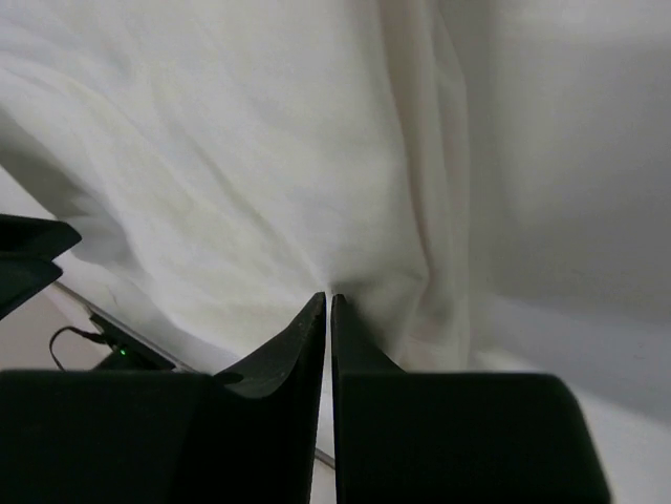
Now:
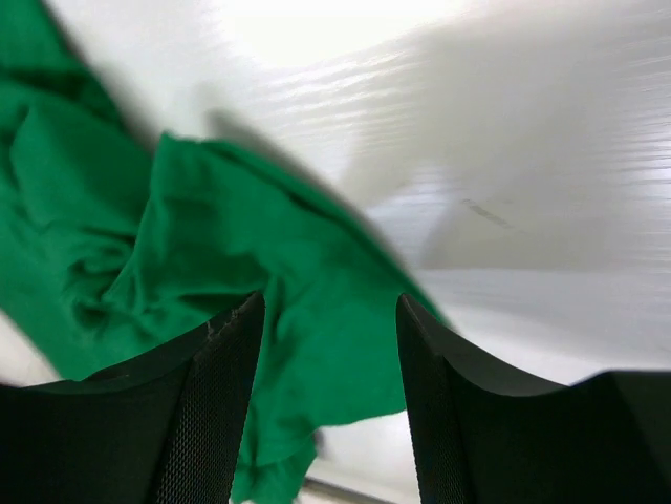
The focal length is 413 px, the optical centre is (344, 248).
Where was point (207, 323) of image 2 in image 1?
on the gripper
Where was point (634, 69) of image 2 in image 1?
out of view
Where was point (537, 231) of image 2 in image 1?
out of view
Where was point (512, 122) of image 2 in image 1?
out of view
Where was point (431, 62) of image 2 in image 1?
out of view
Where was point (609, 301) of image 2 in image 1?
out of view
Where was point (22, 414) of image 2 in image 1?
on the gripper
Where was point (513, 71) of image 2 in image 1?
out of view
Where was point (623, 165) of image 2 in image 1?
out of view
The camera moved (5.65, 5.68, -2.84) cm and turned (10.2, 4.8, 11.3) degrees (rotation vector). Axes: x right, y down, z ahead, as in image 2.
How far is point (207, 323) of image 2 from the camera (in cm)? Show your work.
Same point in image 1: it moves with the camera, so can't triangulate
Depth: about 11.2 cm
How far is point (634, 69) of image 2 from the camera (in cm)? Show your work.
Same point in image 1: out of view, so can't triangulate
Depth: about 9.7 cm
